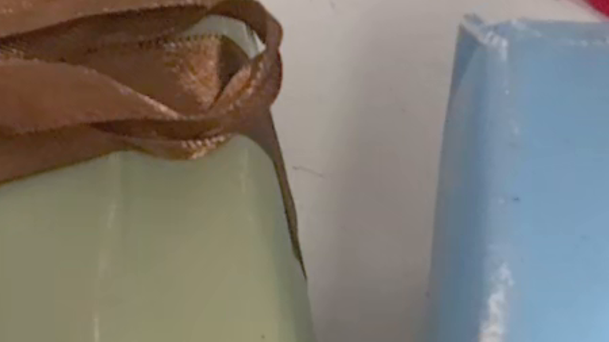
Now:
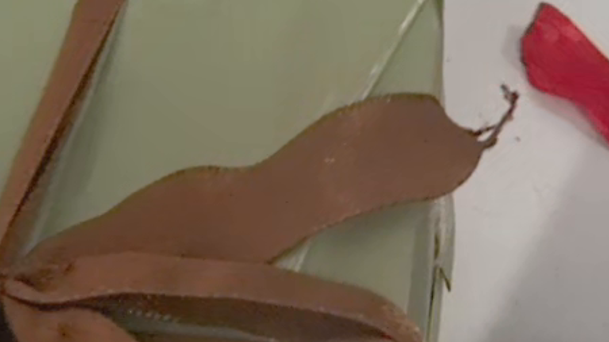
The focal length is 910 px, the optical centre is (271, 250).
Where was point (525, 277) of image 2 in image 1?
[319, 75]
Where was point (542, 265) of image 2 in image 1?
[333, 63]
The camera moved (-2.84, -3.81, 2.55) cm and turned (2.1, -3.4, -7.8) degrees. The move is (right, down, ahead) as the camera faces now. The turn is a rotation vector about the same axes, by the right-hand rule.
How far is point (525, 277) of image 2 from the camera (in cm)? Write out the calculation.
Same point in image 1: (319, 75)
Lens distortion: small, but non-square pixels can throw off triangulation
Depth ≈ 21.9 cm
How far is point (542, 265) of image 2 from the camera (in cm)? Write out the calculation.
Same point in image 1: (333, 63)
Lens distortion: small, but non-square pixels can throw off triangulation
Depth ≈ 22.0 cm
